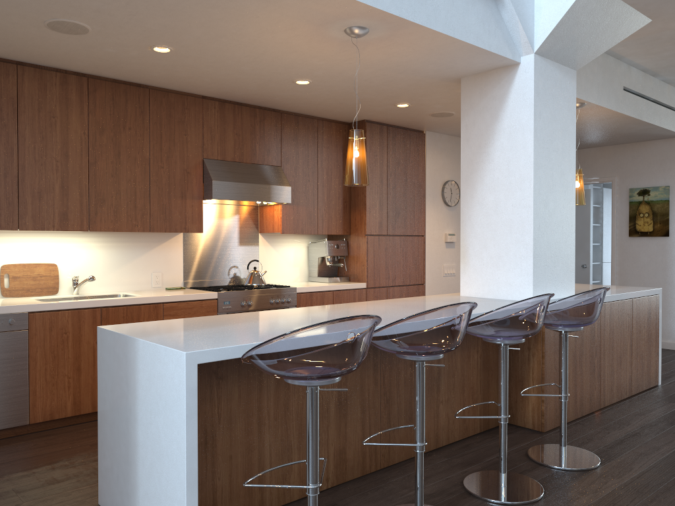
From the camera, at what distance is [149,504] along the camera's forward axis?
238cm

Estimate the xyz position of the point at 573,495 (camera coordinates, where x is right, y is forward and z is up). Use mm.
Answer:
(1177, 2920, -1210)

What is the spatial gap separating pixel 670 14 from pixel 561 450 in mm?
3156

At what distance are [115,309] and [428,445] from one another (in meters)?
2.37

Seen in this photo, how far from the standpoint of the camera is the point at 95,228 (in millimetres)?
4320

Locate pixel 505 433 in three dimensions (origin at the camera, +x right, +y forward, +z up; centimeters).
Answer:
(86, 298, -92)

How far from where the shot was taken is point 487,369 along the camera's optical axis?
3.90 meters

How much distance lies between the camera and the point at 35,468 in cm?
327

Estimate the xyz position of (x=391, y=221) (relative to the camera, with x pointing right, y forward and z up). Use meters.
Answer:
(0.57, 6.11, 0.33)

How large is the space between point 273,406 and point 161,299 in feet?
6.59

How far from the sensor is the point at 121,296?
4.70 metres

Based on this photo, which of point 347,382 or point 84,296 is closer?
point 347,382

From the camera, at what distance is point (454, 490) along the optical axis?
2.97 meters

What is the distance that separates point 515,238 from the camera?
160 inches

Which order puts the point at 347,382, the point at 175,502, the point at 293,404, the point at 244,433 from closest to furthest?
the point at 175,502, the point at 244,433, the point at 293,404, the point at 347,382

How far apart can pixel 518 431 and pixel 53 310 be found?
323 centimetres

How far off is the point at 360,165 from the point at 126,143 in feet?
6.85

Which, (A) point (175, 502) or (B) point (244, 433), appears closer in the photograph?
(A) point (175, 502)

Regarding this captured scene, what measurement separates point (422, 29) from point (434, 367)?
200cm

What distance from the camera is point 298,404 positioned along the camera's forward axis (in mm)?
2843

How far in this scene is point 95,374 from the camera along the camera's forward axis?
411 cm

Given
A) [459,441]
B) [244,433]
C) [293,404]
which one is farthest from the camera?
[459,441]

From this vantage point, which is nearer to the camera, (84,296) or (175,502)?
(175,502)
